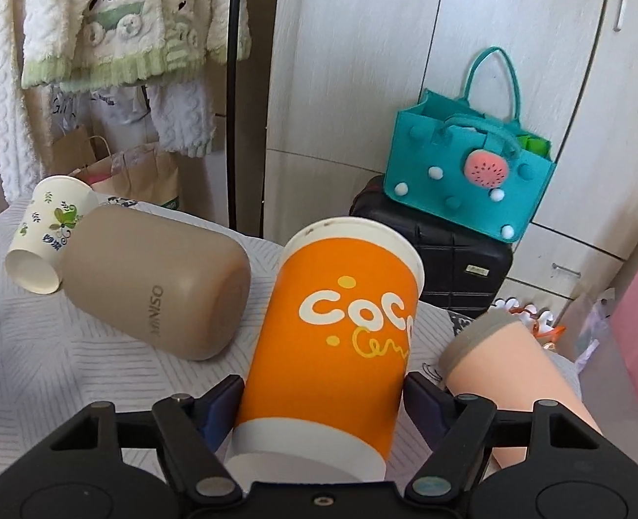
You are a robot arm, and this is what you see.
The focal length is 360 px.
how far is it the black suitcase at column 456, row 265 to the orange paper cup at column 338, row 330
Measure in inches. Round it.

25 in

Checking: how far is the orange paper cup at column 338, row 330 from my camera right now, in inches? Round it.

5 in

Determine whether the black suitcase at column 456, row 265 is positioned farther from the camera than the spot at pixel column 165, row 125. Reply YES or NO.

NO

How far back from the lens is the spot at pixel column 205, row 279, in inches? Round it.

7 in

